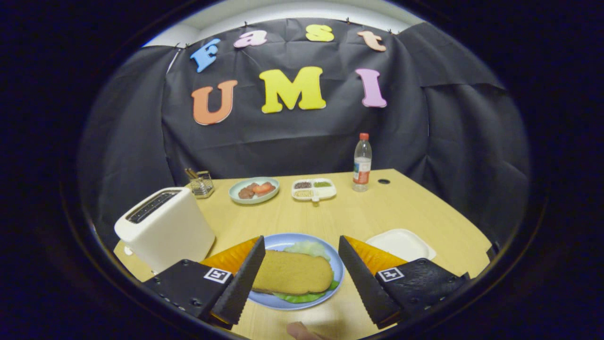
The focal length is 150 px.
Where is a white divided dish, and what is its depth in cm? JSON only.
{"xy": [313, 192], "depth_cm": 52.8}
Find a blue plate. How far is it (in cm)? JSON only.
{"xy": [277, 241], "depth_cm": 28.7}
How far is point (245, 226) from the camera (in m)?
0.373
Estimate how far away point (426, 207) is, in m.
0.377
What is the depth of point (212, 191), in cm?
58.4
